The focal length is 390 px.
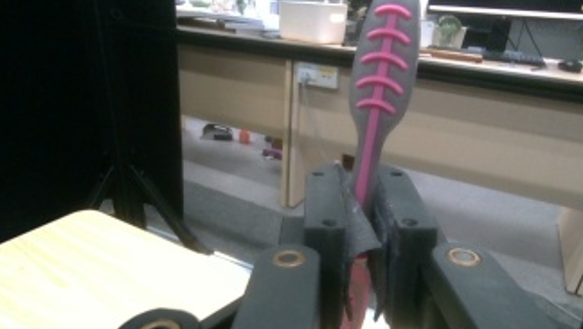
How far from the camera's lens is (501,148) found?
4.074 ft

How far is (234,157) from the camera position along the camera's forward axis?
2.32m

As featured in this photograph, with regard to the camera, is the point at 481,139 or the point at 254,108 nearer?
the point at 481,139

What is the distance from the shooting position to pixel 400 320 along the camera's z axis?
77 mm

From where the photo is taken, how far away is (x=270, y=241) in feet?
5.14

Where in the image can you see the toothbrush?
[382,53]

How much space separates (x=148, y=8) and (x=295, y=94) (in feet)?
1.97

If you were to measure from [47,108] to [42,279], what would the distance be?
99.0cm

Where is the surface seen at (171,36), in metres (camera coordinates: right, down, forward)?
(-0.346, -0.372, 1.166)

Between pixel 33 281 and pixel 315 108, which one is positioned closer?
pixel 33 281

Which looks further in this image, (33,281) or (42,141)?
(42,141)

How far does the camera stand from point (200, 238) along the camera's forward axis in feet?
5.22

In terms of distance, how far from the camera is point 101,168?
1436mm

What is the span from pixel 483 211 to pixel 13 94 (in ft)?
6.05

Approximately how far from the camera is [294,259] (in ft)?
0.23

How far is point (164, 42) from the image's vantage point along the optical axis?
1.19 meters

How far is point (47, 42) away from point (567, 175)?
1629 mm

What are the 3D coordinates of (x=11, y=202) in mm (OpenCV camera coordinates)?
(-826, 112, 1209)
